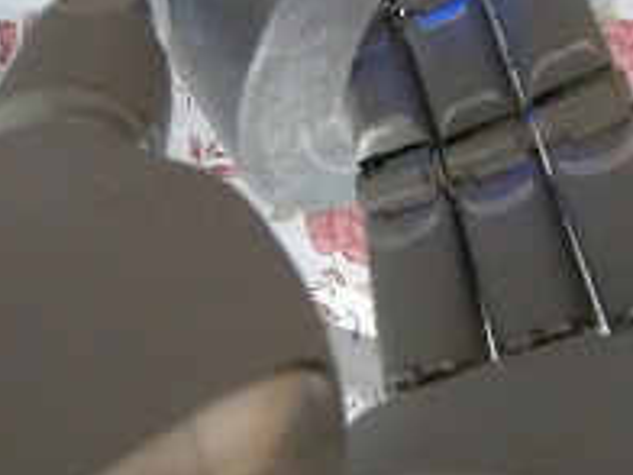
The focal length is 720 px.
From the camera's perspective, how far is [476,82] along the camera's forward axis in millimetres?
102

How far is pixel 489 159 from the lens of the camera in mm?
100

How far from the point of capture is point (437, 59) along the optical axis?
105 mm

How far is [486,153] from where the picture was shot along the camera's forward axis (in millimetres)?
100

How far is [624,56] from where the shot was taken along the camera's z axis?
46.9 cm
